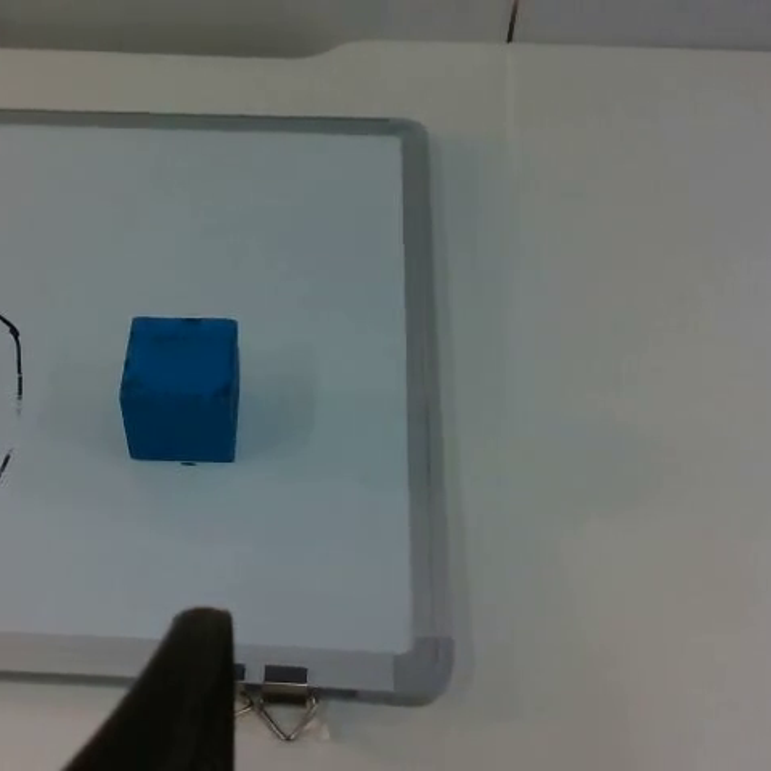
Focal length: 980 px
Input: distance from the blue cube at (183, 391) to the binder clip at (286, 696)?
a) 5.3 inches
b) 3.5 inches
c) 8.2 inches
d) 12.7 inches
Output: a) 5.3 inches
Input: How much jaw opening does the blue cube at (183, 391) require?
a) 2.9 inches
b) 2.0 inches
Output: b) 2.0 inches
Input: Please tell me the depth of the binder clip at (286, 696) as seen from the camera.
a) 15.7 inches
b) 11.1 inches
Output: a) 15.7 inches
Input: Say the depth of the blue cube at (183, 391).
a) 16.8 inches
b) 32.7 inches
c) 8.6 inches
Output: a) 16.8 inches
